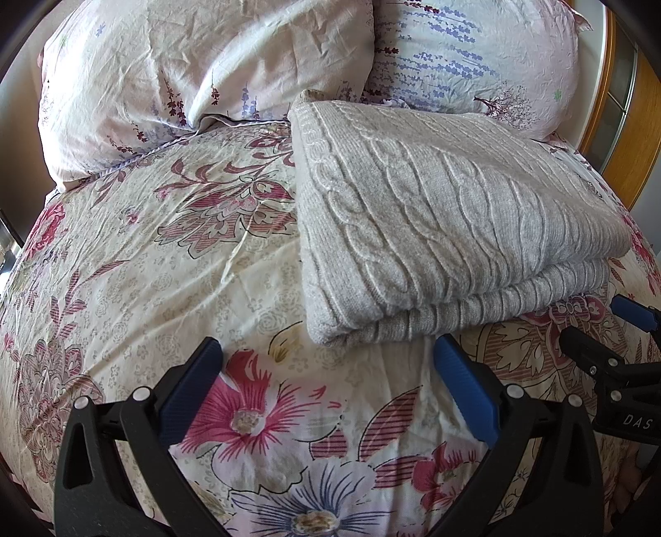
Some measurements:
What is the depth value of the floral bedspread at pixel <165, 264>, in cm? Approximately 13.4 cm
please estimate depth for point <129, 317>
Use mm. Approximately 109 mm
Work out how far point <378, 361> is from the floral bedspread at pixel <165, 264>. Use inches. Approximately 5.2 in
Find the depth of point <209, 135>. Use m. Approximately 0.246 m
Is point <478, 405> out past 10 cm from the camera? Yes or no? No
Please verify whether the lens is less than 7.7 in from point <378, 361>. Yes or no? Yes
